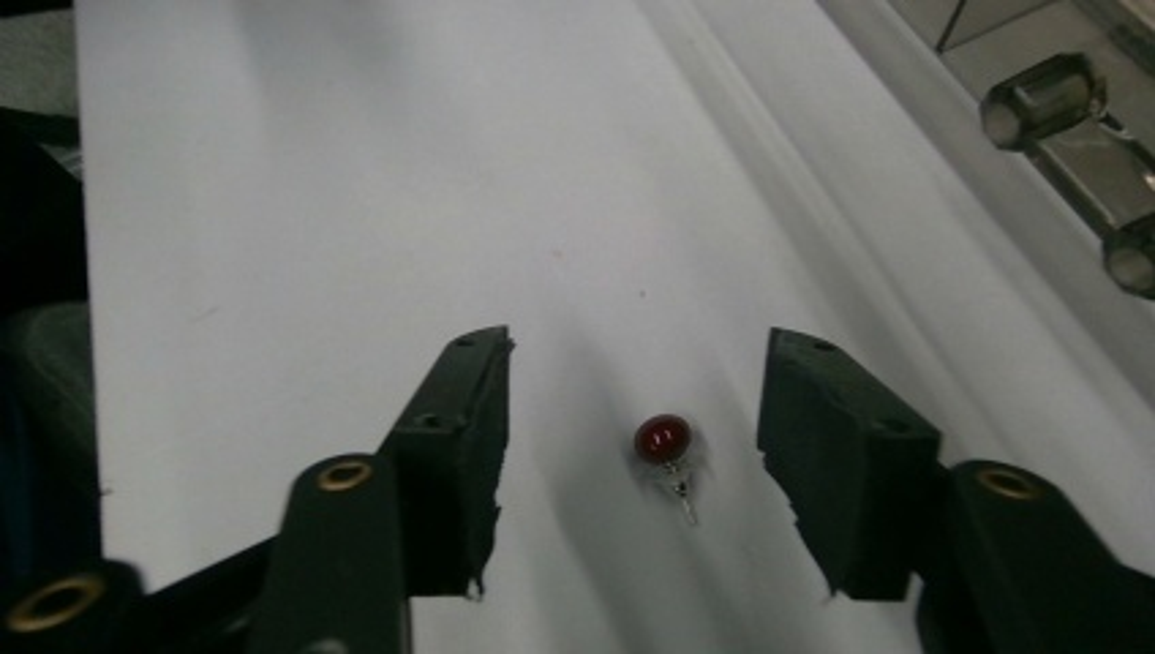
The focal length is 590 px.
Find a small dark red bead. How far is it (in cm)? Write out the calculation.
Position in the image: (663, 431)
Endpoints: (636, 440), (690, 440)
Span in pixels = 690 - 636 = 54 px
Actual span ≈ 1.0 cm
Distance = focal length · actual span / span in pixels = 590 · 1.0 / 54 = 10.9 cm
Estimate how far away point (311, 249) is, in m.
0.152
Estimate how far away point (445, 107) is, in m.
0.162
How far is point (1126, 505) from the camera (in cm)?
10.5
